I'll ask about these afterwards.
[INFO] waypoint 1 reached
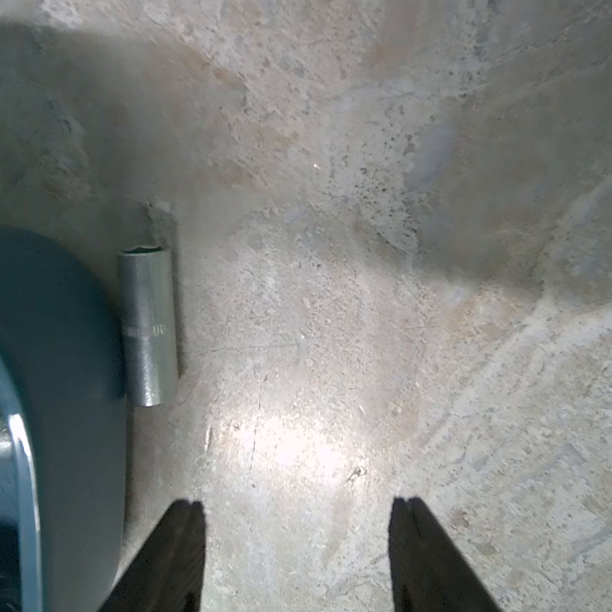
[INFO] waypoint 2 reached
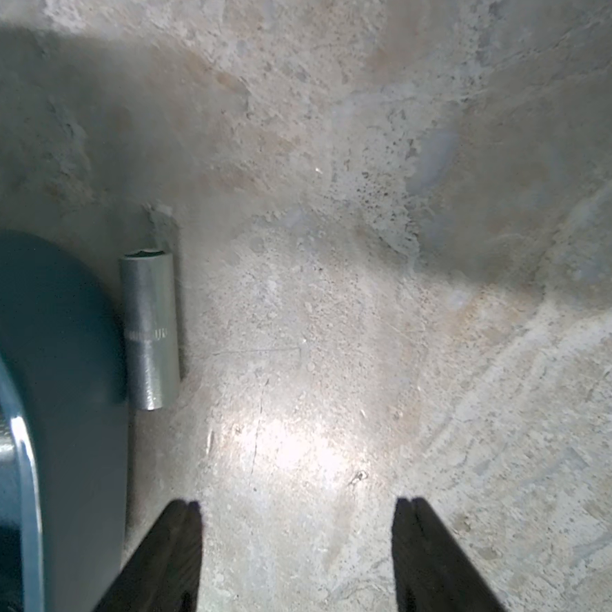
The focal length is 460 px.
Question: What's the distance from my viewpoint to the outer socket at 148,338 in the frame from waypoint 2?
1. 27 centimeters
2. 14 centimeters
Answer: 2

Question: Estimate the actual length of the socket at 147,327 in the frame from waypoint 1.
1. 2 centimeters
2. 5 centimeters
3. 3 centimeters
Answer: 2

